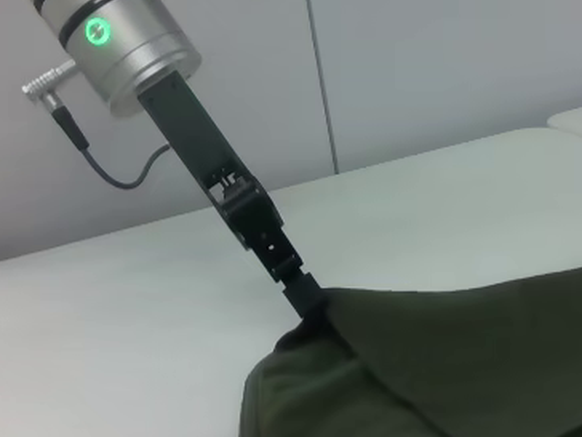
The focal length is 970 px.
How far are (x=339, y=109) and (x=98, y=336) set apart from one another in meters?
0.36

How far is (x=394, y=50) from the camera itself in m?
0.88

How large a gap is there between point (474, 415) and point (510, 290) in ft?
0.40

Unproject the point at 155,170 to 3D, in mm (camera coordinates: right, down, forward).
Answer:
(-117, -42, 850)

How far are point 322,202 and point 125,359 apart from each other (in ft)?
0.90

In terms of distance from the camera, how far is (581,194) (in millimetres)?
701

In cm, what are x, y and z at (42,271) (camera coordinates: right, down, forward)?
(-18.9, 4.0, 75.6)

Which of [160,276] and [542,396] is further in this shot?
[160,276]

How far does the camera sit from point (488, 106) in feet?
3.05

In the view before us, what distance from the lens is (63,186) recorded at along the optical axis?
82.9 cm

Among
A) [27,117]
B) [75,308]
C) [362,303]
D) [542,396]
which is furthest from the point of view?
[27,117]

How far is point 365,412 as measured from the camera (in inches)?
17.94

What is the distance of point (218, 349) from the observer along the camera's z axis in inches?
22.12

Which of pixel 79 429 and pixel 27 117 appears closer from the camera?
pixel 79 429

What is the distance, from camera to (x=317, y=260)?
26.49 inches

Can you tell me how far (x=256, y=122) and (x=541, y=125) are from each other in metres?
0.29

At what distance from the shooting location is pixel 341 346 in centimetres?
51.8

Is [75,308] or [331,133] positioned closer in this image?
[75,308]

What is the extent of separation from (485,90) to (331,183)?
19.3cm

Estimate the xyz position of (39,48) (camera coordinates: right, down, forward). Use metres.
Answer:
(-0.201, -0.136, 0.794)

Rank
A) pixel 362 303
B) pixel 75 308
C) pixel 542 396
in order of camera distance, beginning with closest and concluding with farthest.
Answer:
pixel 542 396 → pixel 362 303 → pixel 75 308

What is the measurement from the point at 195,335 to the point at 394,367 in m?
0.15

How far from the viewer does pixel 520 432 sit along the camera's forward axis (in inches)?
16.30
